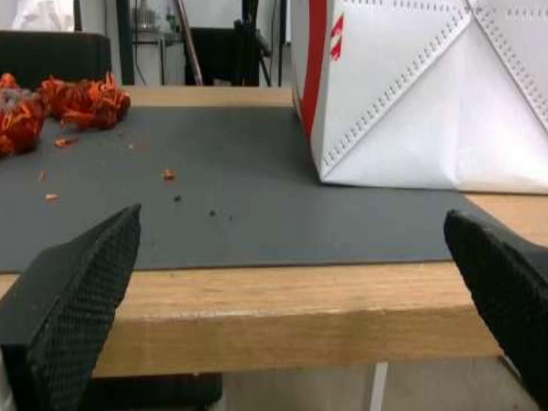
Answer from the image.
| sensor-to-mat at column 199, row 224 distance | 20.3 cm |
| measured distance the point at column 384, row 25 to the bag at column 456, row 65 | 5.1 cm |
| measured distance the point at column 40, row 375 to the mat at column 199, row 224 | 13.7 cm |
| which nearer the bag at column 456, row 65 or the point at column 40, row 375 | The point at column 40, row 375 |
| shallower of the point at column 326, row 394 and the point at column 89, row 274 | The point at column 89, row 274 |
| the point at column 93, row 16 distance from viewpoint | 105.5 cm |
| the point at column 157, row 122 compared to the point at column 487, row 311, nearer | The point at column 487, row 311 |
